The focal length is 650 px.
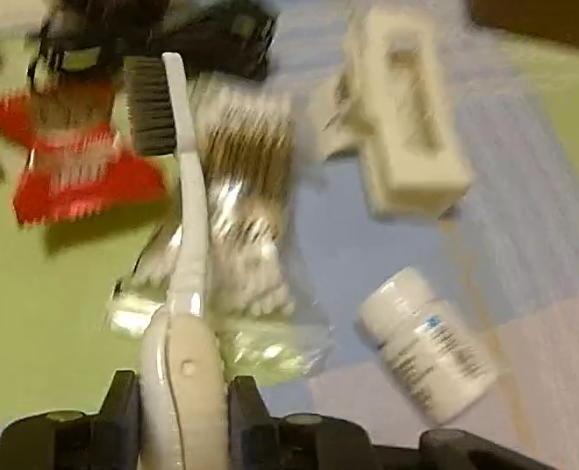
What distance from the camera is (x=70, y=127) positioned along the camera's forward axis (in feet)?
0.69

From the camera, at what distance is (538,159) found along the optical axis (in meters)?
0.27

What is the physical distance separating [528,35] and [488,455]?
0.27 meters

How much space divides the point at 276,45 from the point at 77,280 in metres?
0.13

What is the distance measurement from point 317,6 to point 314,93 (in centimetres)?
5.3

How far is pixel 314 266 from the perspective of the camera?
231 mm

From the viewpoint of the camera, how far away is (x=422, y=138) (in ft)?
0.77

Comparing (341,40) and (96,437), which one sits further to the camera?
(341,40)

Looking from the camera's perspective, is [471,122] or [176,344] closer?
[176,344]

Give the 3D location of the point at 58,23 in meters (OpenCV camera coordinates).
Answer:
(-0.094, -0.089, 0.250)

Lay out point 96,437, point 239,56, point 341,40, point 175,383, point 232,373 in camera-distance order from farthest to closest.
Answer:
point 341,40 → point 239,56 → point 232,373 → point 175,383 → point 96,437

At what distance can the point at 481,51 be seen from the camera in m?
0.29

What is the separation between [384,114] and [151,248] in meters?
0.10

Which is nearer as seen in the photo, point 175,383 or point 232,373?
point 175,383

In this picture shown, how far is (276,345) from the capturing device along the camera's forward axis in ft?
0.71

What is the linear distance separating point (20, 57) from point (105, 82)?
4.9cm

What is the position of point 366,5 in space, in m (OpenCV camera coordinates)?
(0.039, -0.108, 0.296)

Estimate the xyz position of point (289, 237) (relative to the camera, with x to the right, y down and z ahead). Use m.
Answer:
(0.000, 0.001, 0.235)

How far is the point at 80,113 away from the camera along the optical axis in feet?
0.72

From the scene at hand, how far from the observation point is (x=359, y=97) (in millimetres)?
243

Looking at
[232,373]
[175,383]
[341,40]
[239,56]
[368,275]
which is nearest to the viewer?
[175,383]

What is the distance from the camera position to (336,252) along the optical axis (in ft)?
0.77

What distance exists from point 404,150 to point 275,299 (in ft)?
0.23
